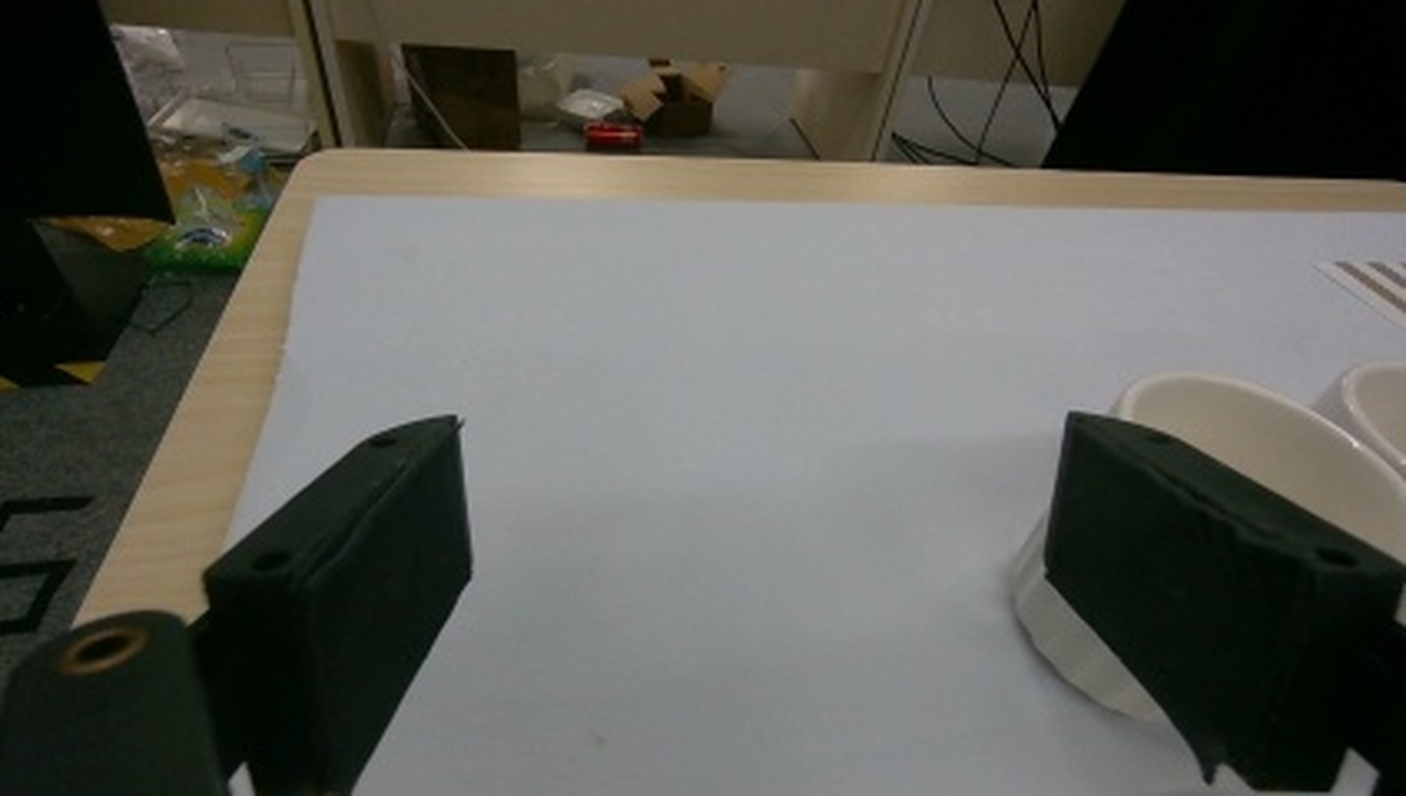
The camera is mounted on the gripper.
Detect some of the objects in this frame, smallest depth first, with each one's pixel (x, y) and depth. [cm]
- white cup: [1284, 446]; 17.8 cm
- white cup: [1367, 402]; 19.2 cm
- white paper sheet: [754, 489]; 22.8 cm
- red can: [598, 134]; 190.9 cm
- cardboard box: [668, 101]; 201.5 cm

